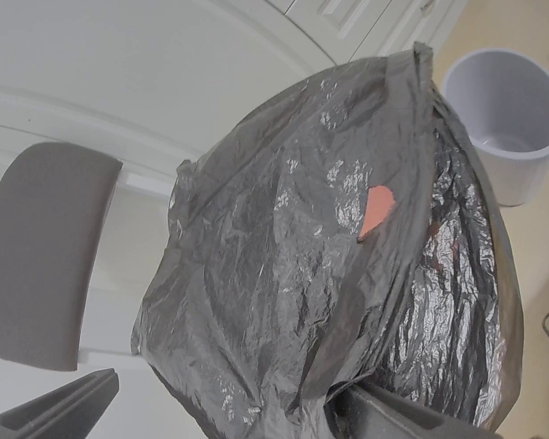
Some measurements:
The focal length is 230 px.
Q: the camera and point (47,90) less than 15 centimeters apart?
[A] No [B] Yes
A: A
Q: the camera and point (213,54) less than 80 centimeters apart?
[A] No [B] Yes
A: B
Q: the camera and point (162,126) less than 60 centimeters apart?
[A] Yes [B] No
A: A
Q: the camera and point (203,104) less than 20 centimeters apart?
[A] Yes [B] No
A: B
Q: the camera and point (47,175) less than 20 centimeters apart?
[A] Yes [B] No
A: B
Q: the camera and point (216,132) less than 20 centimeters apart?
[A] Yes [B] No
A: B
